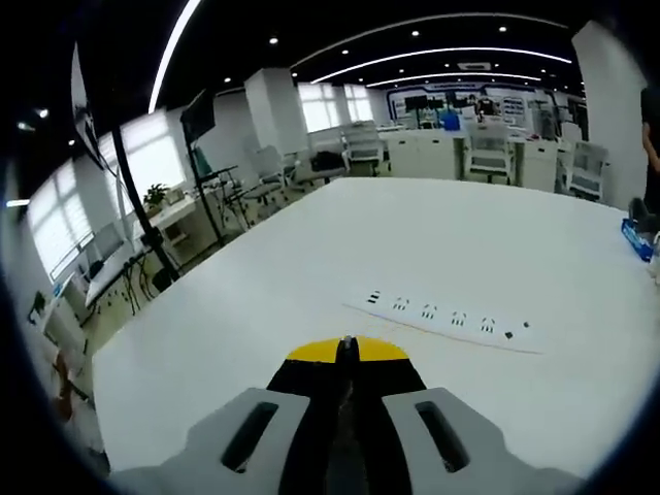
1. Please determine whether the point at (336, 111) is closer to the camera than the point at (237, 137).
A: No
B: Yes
A
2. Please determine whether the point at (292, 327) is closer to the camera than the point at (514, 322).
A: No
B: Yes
A
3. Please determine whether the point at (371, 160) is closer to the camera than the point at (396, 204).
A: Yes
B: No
B
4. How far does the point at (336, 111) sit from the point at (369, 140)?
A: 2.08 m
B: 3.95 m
B
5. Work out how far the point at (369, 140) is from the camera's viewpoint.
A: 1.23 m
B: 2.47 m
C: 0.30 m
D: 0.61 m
B
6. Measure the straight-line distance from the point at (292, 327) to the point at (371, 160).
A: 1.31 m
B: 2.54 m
B
